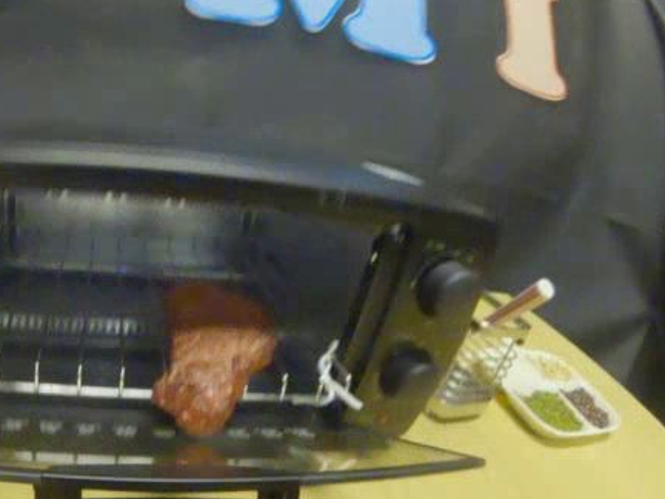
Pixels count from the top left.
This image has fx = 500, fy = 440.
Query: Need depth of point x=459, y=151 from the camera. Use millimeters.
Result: 761
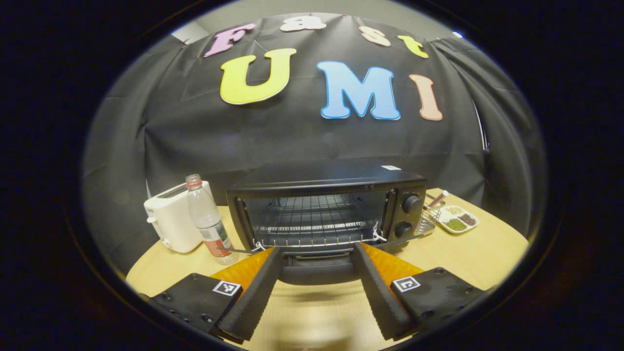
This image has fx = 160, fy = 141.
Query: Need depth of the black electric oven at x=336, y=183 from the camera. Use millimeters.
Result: 230
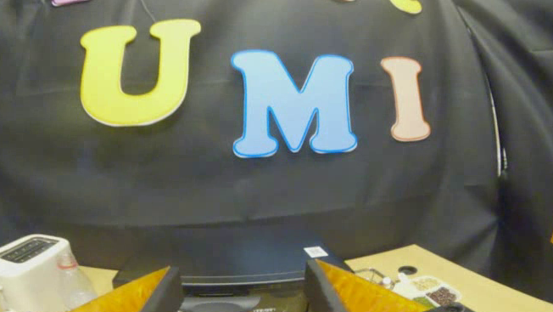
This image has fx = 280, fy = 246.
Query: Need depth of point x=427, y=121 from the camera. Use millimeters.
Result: 910
